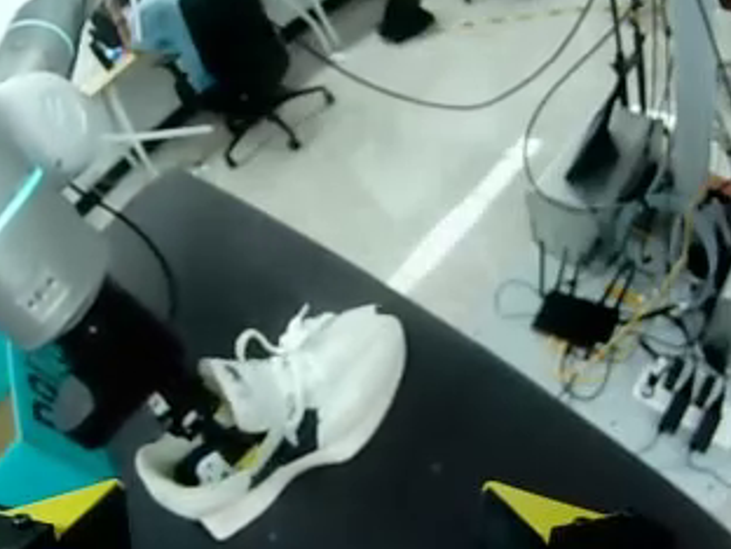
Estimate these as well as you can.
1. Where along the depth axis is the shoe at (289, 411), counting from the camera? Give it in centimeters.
41.0 centimeters
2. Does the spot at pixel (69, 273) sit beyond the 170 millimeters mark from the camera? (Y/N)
Y
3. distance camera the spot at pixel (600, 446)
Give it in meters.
0.365 meters
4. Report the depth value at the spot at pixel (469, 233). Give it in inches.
62.9 inches
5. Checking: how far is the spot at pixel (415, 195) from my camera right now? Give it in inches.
72.0 inches
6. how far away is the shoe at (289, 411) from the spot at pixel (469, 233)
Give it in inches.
50.4 inches
